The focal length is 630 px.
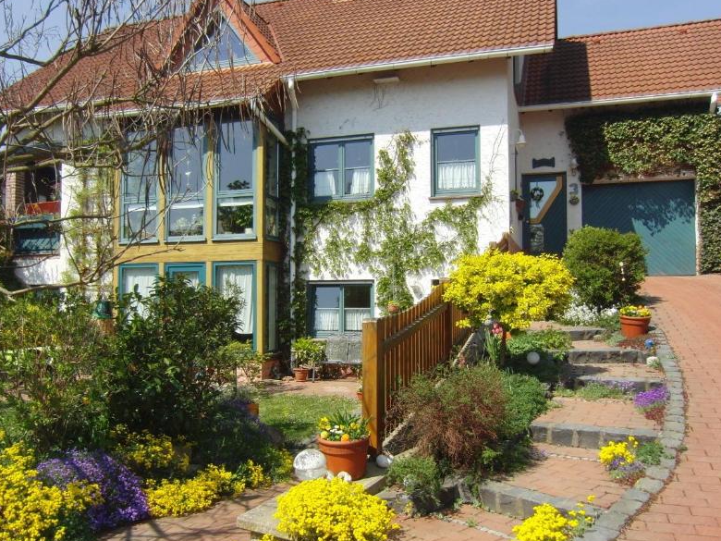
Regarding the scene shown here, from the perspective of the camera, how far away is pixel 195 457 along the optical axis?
634 cm

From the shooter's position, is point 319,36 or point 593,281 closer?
point 593,281

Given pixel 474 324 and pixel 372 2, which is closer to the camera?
pixel 474 324

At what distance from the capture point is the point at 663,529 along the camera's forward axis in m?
4.42

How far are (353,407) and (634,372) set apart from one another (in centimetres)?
392

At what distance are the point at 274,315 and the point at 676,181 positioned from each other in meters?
10.7

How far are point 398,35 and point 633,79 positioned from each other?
20.9ft

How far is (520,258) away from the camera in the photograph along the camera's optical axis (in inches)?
311

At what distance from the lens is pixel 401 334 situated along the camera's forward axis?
6.55 m

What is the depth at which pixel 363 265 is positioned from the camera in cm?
1349

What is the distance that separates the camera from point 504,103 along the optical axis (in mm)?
12873

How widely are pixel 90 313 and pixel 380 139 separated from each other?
8959 mm

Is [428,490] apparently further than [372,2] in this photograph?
No

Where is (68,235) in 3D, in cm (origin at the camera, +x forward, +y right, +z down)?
(1308, -621, -75)

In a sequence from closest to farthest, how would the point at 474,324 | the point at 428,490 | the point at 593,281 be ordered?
the point at 428,490, the point at 474,324, the point at 593,281

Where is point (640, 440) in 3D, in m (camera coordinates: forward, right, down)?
(5.96, 2.62, 1.60)

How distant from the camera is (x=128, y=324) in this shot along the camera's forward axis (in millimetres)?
6178

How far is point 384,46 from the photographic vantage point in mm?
13815

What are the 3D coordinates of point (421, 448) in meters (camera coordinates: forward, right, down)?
(5.44, 0.52, 1.56)

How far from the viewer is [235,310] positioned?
21.7 ft

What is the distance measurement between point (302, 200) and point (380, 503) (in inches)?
389

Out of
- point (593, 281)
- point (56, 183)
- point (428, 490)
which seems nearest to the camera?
point (428, 490)

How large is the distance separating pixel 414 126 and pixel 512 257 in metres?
6.34
